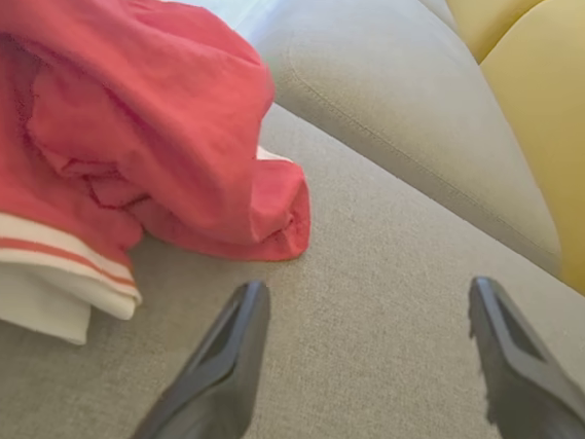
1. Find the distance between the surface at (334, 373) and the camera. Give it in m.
0.256
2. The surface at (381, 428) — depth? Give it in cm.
24.7
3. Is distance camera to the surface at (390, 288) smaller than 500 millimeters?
yes
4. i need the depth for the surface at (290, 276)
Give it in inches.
11.4
